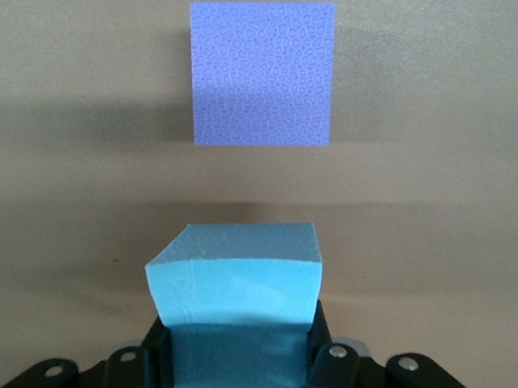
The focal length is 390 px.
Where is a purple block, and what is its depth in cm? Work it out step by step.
Position in the image: (262, 72)
Endpoints: (262, 2), (262, 145)
Apparent span = 145 - 2 = 143 px
Real span: about 5.7 cm
Distance from the camera = focal length * real span / apparent span = 390 * 5.7 / 143 = 15.5 cm
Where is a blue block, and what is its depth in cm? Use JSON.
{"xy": [235, 324], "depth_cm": 13.1}
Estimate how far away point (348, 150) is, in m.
0.234
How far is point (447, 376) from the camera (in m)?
0.103
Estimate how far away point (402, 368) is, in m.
0.106
